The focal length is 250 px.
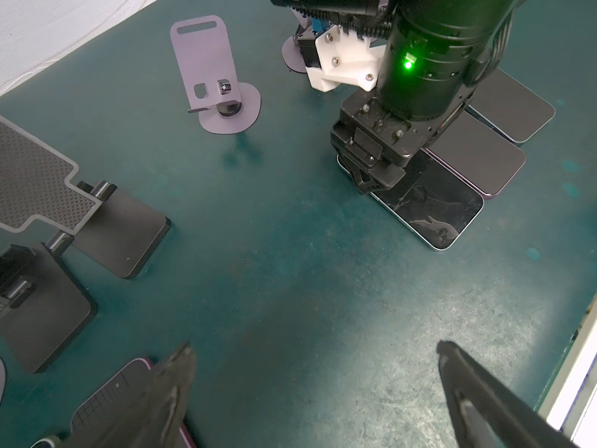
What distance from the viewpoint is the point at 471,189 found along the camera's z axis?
0.836ft

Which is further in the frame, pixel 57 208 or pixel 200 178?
pixel 200 178

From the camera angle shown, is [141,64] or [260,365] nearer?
[260,365]

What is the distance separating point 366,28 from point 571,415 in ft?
1.021

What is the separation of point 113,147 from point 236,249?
22.2 centimetres

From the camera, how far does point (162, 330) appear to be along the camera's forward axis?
25.1cm

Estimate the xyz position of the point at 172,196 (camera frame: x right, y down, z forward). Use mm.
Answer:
(-145, -30, 302)

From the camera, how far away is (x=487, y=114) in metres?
0.275

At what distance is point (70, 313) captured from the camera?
261 mm

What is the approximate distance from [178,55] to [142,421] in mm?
301

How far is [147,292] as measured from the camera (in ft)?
0.874

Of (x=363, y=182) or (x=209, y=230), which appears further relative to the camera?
(x=209, y=230)

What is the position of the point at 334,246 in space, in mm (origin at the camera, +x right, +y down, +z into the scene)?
(38, 21, 256)

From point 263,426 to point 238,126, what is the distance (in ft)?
0.976

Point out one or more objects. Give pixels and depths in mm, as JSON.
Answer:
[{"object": "empty purple phone stand", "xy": [213, 73], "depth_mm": 273}]

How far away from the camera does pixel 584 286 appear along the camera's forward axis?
0.212 metres

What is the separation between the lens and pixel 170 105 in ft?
1.160

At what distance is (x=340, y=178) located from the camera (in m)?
0.282
